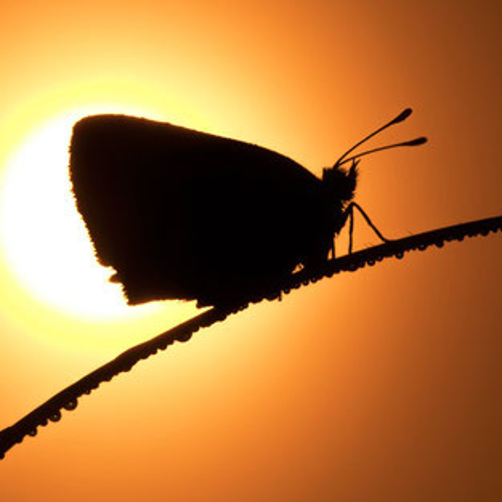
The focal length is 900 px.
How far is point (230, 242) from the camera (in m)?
0.049
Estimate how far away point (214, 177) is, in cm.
4.8
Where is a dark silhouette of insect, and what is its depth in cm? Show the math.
Pixel: (206, 209)
Opposite edges: (74, 196), (372, 225)
Span in the image = √((372 - 74)² + (225 - 196)²) = 299 px
True span ≈ 1.6 cm
Distance from the camera = focal length × true span / span in the image = 900 × 1.6 / 299 = 4.8 cm
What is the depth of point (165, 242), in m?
0.047
